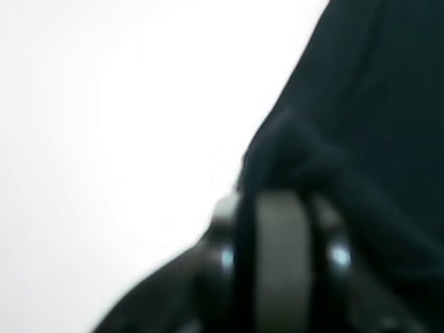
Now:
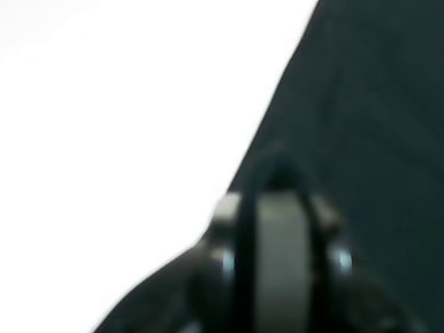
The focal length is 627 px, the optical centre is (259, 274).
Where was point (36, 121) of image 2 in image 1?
out of view
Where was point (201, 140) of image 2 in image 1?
out of view
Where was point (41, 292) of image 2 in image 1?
out of view
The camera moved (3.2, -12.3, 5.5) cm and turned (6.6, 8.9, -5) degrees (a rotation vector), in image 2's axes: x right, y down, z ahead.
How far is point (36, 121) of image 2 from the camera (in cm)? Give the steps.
Same point in image 1: out of view, so can't triangulate
Depth by eye ~ 23.6 cm
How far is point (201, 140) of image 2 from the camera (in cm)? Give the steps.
Same point in image 1: out of view, so can't triangulate
Depth by eye ~ 25.7 cm
